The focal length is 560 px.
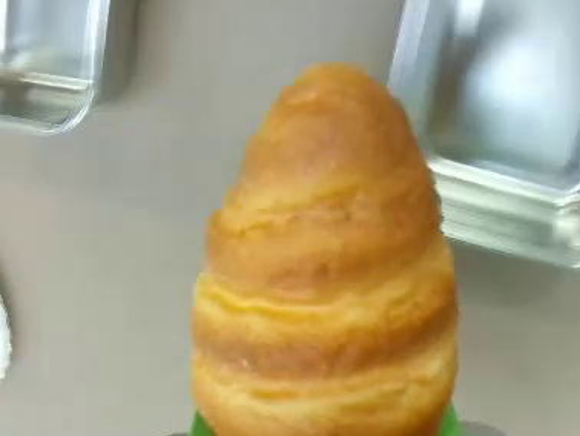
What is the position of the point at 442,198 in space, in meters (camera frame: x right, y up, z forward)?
(0.073, 0.010, 0.259)

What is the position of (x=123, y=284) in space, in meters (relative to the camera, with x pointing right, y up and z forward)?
(-0.112, -0.044, 0.357)

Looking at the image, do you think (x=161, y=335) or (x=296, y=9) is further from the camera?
(x=161, y=335)

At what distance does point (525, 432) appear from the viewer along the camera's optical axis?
0.335m

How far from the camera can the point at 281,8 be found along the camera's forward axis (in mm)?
264

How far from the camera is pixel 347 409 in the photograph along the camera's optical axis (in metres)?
0.094

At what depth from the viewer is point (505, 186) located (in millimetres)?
272

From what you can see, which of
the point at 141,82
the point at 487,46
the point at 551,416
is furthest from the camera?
the point at 551,416

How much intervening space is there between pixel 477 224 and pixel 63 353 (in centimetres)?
32.6

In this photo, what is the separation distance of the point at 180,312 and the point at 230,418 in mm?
263

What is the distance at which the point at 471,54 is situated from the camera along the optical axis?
0.252 meters

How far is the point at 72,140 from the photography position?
321mm

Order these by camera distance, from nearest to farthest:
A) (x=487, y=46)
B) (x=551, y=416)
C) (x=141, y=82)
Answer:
(x=487, y=46)
(x=141, y=82)
(x=551, y=416)

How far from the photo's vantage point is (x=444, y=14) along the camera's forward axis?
9.71 inches

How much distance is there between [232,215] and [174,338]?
284 mm

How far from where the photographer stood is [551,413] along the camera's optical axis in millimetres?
324

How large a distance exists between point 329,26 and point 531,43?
0.100m

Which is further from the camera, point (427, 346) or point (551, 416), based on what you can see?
point (551, 416)

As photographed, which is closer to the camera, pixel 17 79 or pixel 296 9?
pixel 296 9

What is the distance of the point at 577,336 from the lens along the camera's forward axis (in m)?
0.299

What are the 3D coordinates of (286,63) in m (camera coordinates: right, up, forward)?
(-0.002, 0.079, 0.275)

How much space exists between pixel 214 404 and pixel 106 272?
27.5cm

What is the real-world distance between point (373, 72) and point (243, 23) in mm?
71
